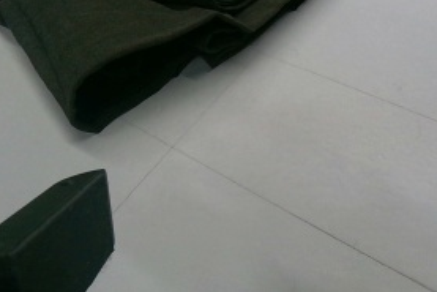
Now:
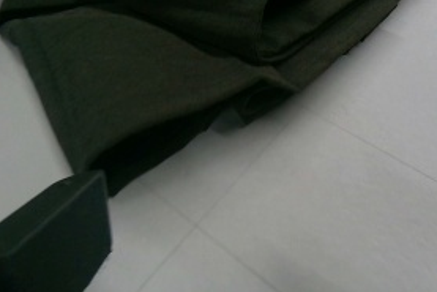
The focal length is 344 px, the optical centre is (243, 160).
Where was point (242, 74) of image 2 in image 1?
[201, 14]
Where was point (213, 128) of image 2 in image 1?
[184, 74]
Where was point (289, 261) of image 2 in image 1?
[254, 164]
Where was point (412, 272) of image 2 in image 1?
[357, 163]
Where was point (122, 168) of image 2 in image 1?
[105, 107]
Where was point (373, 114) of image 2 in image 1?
[319, 52]
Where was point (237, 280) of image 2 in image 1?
[210, 183]
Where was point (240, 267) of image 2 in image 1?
[212, 173]
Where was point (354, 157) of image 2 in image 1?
[305, 84]
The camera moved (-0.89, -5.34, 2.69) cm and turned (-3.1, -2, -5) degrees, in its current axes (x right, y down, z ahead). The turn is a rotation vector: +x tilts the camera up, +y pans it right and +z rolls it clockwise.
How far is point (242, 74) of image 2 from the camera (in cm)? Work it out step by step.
Same point in image 1: (201, 14)
Lens distortion: small
Without the rotation = (201, 14) rotated by (3.1, 2, 5) degrees = (226, -11)
Shift in y = -11 - 74 = -85 px
Pixels from centre = -11 - 160 = -171 px
Depth = (focal length * move down - pixels from centre * move ahead) / shift = (344 * (-5.34) - (-171) * 2.69) / (-85) = (-1836.96 - (-459.99)) / (-85) = -1376.97 / (-85) = 16.2 cm
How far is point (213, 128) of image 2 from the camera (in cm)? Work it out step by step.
Same point in image 1: (184, 74)
Lens distortion: small
Without the rotation = (184, 74) rotated by (3.1, 2, 5) degrees = (204, 50)
Shift in y = 50 - 128 = -78 px
Pixels from centre = 50 - 160 = -110 px
Depth = (focal length * move down - pixels from centre * move ahead) / shift = (344 * (-5.34) - (-110) * 2.69) / (-78) = (-1836.96 - (-295.9)) / (-78) = -1541.06 / (-78) = 19.8 cm
